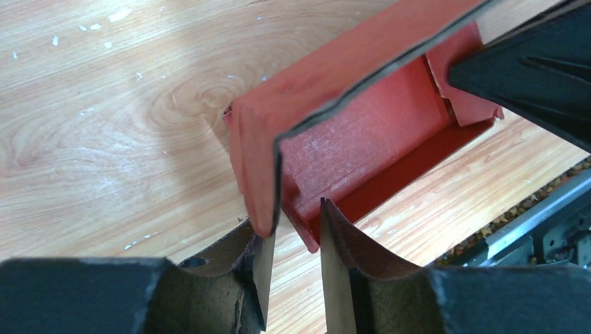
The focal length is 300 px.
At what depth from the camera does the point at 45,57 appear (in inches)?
4.67

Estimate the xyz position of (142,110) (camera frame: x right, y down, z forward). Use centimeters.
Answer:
(-7.1, -2.7, 13.5)

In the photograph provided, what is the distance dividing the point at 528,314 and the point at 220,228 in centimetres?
14.6

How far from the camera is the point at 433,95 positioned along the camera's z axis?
181 mm

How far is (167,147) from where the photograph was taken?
142 mm

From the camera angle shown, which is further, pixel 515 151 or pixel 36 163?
pixel 515 151

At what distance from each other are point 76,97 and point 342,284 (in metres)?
0.13

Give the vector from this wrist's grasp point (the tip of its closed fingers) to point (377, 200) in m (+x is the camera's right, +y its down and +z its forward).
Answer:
(0.044, 0.000, 0.017)

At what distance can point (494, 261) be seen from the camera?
256 millimetres

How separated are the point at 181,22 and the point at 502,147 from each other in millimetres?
230

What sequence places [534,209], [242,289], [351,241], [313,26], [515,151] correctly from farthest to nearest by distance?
[534,209], [515,151], [313,26], [351,241], [242,289]

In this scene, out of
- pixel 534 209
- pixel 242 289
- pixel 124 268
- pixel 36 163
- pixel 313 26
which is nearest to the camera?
pixel 124 268

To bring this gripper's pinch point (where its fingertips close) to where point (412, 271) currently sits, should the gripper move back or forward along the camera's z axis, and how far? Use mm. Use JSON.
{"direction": "back", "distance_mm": 82}

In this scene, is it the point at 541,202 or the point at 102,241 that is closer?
the point at 102,241

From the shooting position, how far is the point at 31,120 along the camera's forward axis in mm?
121

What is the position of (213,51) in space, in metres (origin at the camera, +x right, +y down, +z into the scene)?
(-0.041, -0.056, 0.140)

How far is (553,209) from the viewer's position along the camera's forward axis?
269 mm

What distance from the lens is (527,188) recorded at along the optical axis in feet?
0.81

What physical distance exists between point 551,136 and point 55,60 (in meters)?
0.33

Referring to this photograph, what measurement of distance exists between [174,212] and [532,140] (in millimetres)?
265

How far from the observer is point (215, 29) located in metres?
0.14

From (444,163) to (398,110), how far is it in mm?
60

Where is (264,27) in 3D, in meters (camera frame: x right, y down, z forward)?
(-0.018, -0.069, 0.146)

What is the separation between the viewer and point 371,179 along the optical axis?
177 mm

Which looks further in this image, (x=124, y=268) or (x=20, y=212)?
(x=20, y=212)

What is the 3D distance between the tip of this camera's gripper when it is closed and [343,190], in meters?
0.04

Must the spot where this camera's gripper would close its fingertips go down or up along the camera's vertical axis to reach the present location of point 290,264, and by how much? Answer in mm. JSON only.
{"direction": "down", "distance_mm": 39}
